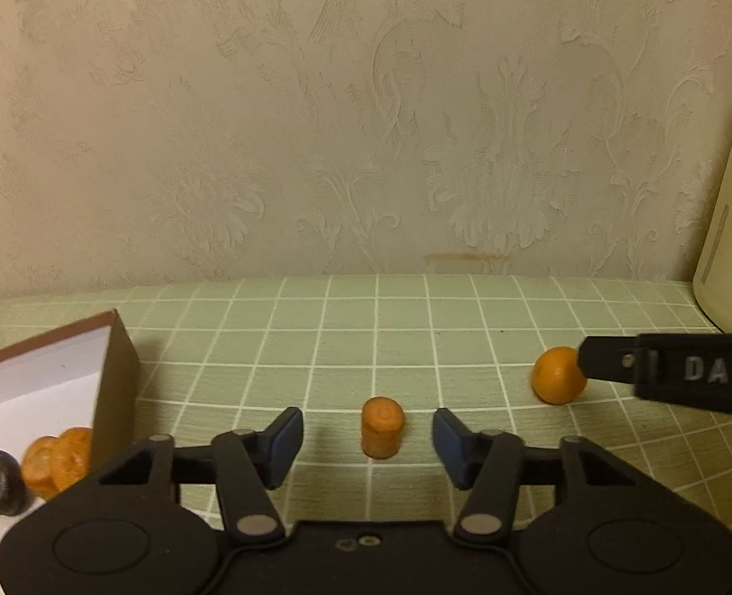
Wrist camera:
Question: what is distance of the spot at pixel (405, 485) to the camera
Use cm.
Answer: 15.6 cm

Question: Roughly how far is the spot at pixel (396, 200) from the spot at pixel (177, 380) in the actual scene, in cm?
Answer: 21.0 cm

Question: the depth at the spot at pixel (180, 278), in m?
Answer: 0.343 m

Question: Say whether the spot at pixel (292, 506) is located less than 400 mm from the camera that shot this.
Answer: yes

